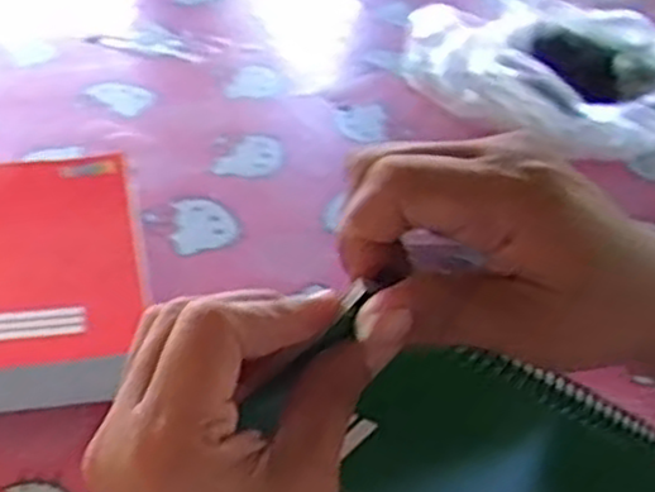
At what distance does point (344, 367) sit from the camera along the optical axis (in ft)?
0.881

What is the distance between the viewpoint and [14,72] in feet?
3.227

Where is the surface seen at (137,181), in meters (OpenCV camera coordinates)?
(-0.168, -0.057, 0.821)

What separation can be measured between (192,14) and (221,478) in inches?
39.60

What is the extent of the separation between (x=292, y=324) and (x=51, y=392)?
0.409 m

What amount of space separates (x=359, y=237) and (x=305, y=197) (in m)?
0.601

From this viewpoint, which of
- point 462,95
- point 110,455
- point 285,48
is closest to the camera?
point 110,455

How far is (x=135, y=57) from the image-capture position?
3.505ft

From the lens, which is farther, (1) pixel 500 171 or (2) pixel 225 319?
(1) pixel 500 171

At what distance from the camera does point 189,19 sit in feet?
3.789

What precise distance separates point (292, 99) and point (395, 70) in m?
0.128

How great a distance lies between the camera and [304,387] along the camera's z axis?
0.865ft

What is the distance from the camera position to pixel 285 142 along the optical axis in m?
0.923

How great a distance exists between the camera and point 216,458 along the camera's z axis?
231 millimetres

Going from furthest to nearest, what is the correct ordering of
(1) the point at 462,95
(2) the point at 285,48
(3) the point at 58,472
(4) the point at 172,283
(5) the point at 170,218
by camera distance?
(2) the point at 285,48 > (1) the point at 462,95 > (5) the point at 170,218 > (4) the point at 172,283 > (3) the point at 58,472

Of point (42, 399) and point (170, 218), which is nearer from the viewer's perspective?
point (42, 399)

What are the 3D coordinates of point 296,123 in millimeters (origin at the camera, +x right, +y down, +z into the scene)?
(-32, -123, 949)

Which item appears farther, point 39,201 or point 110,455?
point 39,201

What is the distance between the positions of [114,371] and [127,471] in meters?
0.399

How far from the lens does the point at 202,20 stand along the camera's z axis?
115.0 centimetres

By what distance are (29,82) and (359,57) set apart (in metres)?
0.369

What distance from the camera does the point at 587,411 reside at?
1.100 ft

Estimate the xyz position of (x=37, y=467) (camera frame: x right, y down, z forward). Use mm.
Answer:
(-185, 142, 586)
